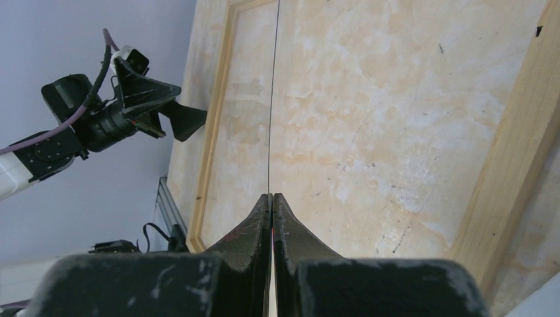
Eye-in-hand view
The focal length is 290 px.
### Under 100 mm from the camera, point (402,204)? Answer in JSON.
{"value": false}

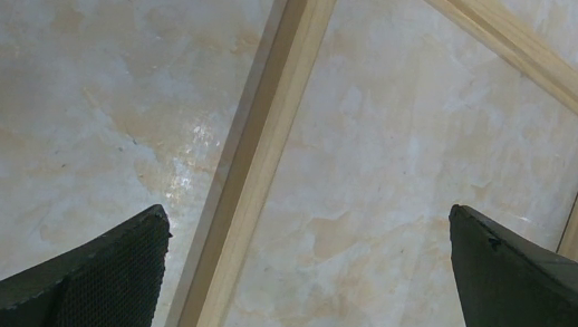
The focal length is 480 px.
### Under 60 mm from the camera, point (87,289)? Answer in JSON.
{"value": false}

